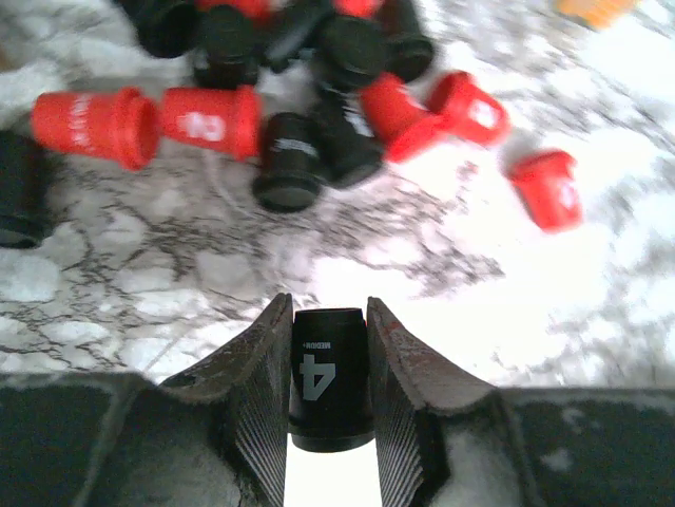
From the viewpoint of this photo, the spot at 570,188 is 24cm away.
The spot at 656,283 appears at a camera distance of 29cm.
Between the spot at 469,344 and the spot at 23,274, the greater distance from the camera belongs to the spot at 469,344.
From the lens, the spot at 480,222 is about 26cm away.
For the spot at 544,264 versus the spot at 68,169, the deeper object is the spot at 544,264.
